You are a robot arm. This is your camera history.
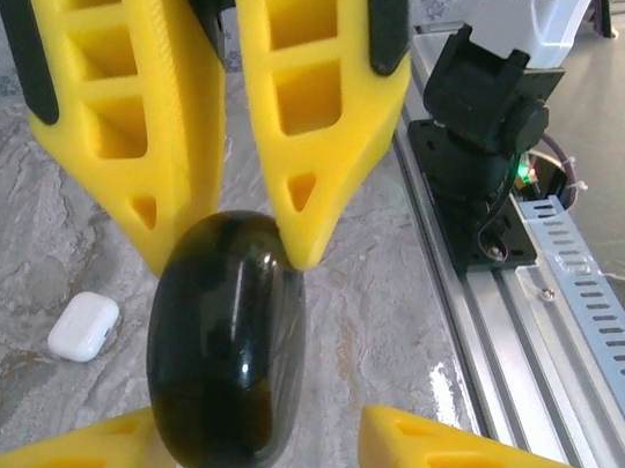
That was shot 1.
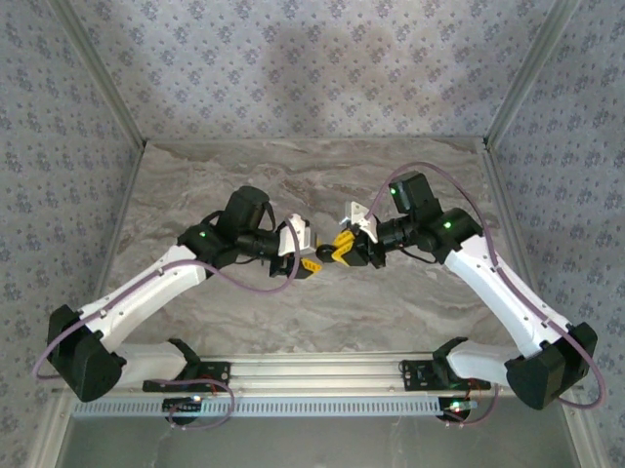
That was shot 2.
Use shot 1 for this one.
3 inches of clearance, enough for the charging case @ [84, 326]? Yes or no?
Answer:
Yes
